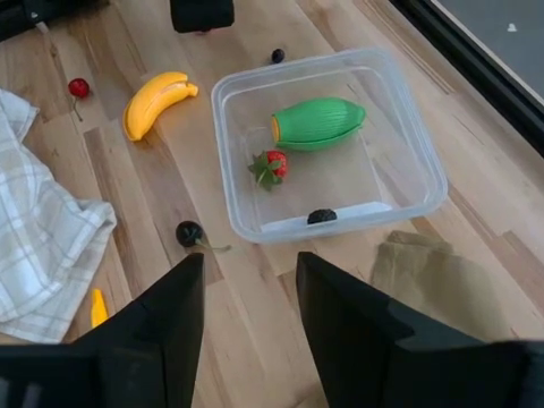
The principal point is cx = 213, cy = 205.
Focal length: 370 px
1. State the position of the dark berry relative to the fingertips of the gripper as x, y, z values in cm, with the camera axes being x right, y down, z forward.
[8.3, -0.8, 22.3]
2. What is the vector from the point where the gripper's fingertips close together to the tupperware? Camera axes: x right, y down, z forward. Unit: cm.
[12.7, -4.0, 24.9]
